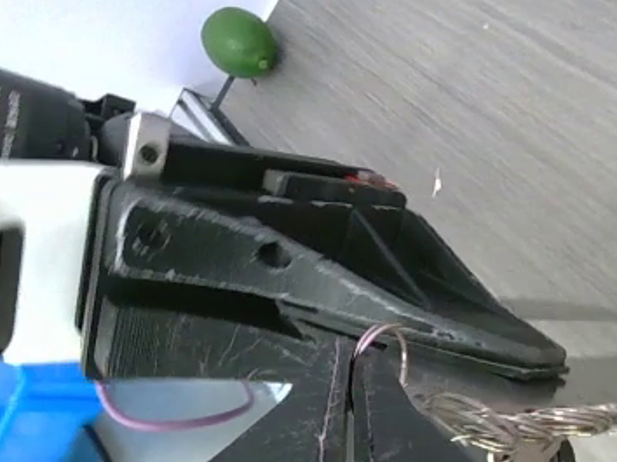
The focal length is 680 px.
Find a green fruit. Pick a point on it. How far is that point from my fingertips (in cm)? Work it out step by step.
Where the fingertips would meet: at (350, 361), depth ≈ 14.9 cm
Green fruit: at (241, 40), depth ≈ 66.3 cm
Ahead = object depth − fingertip depth = 66.3 − 14.9 = 51.4 cm
Right of the fingertips ≈ -11.6 cm
Down from the fingertips ≈ -24.9 cm
Distance = √(ahead² + right² + down²) = √(51.4² + (-11.6)² + (-24.9)²) = 58.3 cm
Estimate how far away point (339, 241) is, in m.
0.220
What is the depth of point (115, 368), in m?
0.186
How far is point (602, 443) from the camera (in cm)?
41.5
